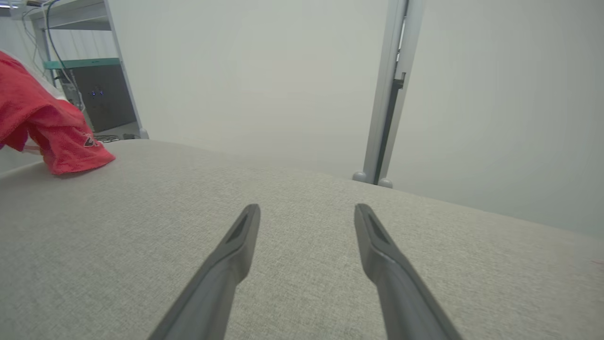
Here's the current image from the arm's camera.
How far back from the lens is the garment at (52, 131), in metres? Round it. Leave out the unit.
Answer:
0.29
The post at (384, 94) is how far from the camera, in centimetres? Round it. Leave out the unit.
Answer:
55
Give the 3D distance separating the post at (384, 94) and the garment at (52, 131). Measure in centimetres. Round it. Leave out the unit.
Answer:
60
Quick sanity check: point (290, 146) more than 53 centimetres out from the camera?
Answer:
Yes.
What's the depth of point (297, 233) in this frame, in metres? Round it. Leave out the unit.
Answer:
0.22
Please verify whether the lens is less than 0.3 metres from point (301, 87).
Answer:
No.
